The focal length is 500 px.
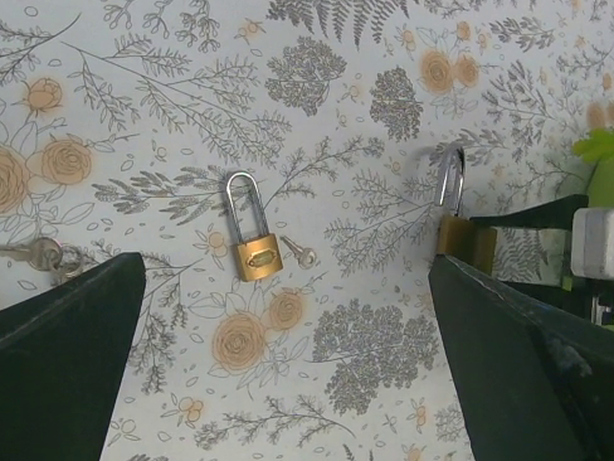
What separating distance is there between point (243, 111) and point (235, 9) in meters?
0.071

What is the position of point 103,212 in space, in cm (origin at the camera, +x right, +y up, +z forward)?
(-12.2, 1.1, 29.1)

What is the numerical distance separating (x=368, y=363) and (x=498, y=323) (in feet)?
1.005

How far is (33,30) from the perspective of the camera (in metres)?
0.268

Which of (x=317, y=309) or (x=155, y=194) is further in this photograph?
(x=317, y=309)

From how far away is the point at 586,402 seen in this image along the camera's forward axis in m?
0.075

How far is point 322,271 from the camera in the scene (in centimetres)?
37.5

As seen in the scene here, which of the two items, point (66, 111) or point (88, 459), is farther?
point (66, 111)

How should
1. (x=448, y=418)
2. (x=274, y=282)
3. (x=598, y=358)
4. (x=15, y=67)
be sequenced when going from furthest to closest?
(x=448, y=418), (x=274, y=282), (x=15, y=67), (x=598, y=358)

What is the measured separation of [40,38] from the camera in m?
0.270

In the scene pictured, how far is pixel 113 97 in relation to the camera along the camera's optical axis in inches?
11.52

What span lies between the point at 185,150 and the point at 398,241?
0.193m

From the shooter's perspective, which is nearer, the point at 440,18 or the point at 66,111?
the point at 66,111

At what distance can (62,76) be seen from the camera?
0.909ft

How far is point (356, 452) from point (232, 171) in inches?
9.41

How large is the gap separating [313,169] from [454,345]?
25.1 centimetres

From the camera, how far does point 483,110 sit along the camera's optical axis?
18.59 inches

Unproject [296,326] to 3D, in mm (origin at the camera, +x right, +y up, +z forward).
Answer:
(-8, -70, 364)

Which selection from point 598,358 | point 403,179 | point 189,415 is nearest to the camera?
point 598,358

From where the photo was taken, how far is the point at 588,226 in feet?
0.974

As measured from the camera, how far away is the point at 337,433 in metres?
0.384

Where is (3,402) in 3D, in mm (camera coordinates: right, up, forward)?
(-49, -28, 78)

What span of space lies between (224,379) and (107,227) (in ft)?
0.418
